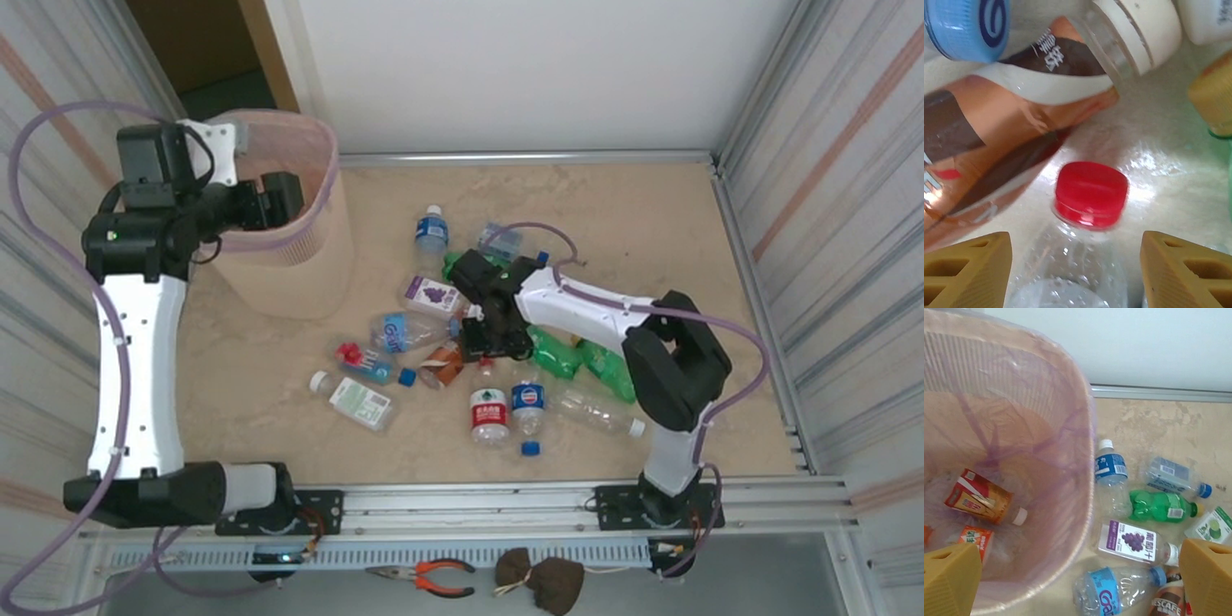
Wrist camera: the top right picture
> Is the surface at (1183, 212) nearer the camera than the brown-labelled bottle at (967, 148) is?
No
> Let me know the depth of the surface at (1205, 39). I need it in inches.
I'd say 3.0in.
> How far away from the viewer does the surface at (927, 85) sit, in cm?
Estimated at 12.9cm.
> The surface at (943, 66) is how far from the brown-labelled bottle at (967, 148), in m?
approx 0.067m
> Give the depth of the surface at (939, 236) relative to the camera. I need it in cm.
Estimated at 9.4cm.
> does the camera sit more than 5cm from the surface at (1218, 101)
Yes
